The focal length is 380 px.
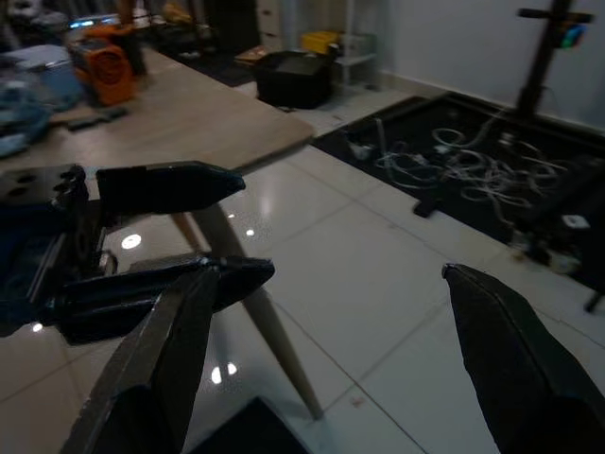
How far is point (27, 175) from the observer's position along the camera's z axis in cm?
15.2

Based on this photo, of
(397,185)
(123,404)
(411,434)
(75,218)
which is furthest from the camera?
(397,185)

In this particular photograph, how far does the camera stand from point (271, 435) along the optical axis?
0.85m

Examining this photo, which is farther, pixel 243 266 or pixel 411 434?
pixel 411 434

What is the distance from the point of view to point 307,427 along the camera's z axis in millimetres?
851

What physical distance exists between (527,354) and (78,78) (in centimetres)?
73.2

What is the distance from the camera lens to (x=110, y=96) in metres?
0.61

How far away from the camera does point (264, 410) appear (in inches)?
34.92

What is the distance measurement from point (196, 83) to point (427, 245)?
2.871ft

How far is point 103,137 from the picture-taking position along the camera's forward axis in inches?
20.95

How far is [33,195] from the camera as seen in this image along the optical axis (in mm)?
137

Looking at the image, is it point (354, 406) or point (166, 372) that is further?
point (354, 406)

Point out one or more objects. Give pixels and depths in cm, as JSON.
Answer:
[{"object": "slanted table leg", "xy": [260, 325], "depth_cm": 68.9}]

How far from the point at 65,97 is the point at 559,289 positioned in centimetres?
126.2

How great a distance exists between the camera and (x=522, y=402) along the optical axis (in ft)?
0.23

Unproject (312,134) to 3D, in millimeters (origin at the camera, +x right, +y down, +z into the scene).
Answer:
(13, -112, 496)

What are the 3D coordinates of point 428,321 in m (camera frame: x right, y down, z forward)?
(0.337, 0.266, 1.021)

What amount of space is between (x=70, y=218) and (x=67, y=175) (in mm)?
27
